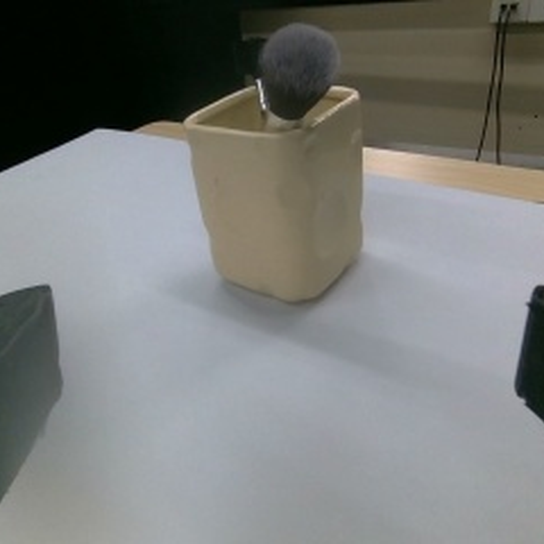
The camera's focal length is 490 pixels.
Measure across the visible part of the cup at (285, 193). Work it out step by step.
Physical size ≈ 9.6 cm
Opposite edges: (198, 193), (361, 193)
Apparent size = 361 - 198 = 163 px
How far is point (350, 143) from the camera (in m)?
0.27
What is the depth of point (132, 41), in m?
1.18
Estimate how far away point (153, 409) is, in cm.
24.9
